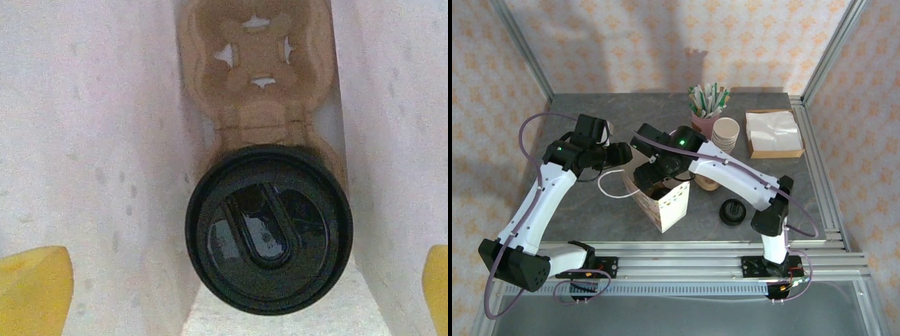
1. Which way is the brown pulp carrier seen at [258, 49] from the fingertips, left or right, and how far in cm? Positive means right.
0.8
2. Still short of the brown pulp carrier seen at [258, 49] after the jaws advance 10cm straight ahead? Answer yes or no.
yes
